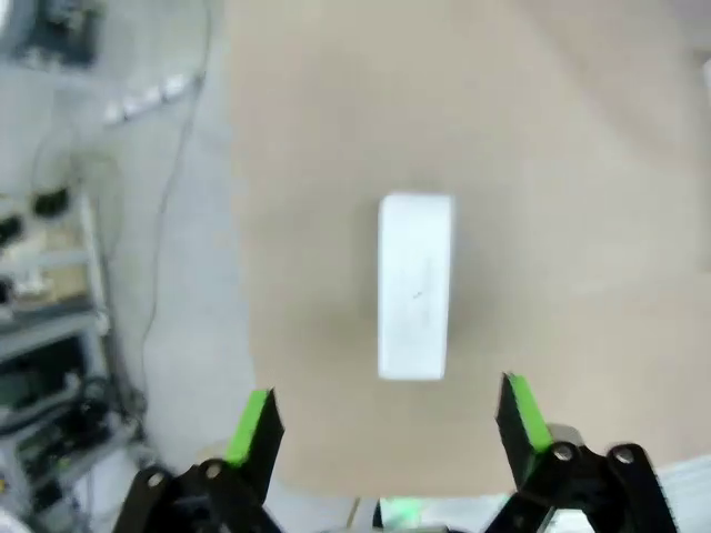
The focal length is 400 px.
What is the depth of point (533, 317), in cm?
32.8
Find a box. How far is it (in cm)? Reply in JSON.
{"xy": [416, 285], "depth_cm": 27.4}
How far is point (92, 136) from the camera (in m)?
1.459
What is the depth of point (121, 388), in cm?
157.4
